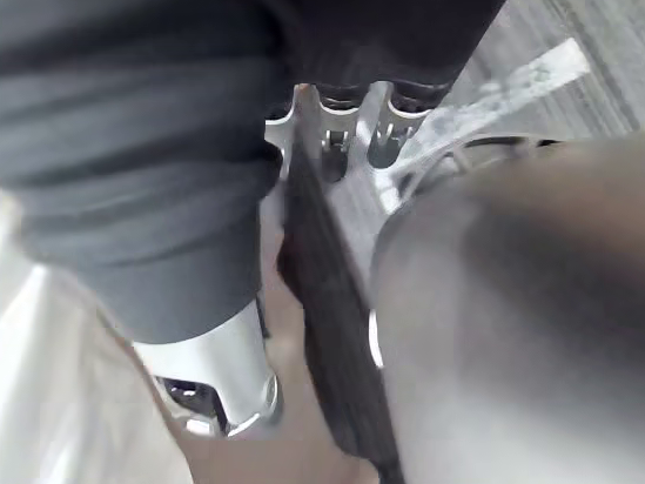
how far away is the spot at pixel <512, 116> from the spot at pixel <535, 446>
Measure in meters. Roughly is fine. 0.67 m
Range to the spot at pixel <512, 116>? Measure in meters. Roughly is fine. 0.63 m
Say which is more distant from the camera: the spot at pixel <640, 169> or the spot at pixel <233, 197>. the spot at pixel <640, 169>
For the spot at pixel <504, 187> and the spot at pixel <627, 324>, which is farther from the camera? the spot at pixel <504, 187>
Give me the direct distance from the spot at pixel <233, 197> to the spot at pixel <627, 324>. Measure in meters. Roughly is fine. 0.08 m
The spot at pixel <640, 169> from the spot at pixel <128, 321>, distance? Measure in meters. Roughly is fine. 0.13 m
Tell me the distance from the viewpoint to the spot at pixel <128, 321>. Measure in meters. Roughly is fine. 0.07 m
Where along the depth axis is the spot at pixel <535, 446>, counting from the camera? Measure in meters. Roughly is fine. 0.07 m
